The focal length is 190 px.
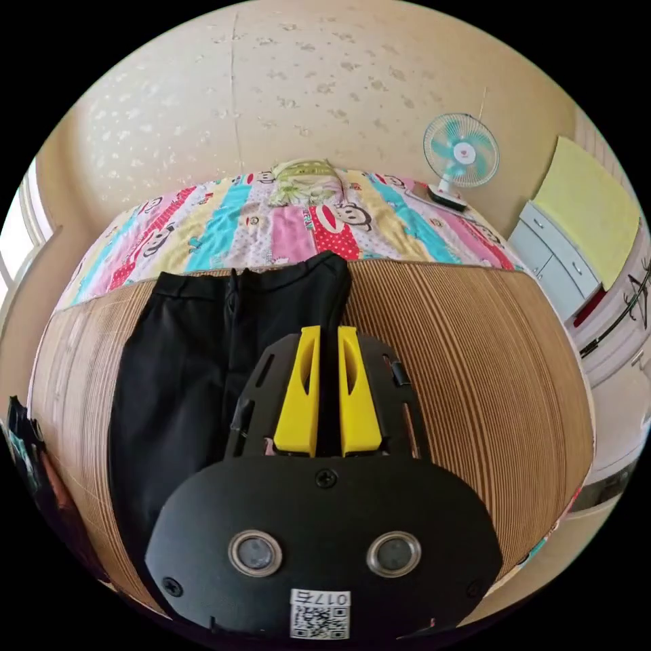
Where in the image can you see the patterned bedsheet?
(271, 224)

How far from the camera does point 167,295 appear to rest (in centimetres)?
28.0

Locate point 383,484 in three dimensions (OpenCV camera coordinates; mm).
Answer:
(16, 42, 43)

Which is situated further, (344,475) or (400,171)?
(400,171)

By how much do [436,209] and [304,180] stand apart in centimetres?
55.3

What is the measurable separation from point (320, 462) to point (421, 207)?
2.898ft

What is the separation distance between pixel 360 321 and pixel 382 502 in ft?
0.936

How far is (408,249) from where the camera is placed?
1.467 feet

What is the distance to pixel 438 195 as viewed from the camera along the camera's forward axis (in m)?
0.662

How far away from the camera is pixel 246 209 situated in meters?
0.511

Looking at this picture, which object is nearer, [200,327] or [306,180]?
[200,327]

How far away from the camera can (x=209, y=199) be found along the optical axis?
56.0cm

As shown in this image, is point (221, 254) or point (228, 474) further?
point (221, 254)

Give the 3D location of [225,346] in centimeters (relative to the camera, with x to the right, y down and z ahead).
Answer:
(-14.6, 1.8, 25.3)

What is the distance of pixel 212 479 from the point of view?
0.042 metres

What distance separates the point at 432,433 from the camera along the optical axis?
0.741 feet

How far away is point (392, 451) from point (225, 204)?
0.791 meters

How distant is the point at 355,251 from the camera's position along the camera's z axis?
1.393 ft
